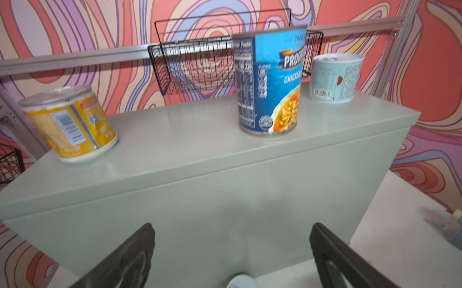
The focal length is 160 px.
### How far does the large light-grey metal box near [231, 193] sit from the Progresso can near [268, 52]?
Close to 0.169 m.

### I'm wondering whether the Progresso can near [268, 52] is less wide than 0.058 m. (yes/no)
No.

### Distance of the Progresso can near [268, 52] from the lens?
Roughly 0.165 m.

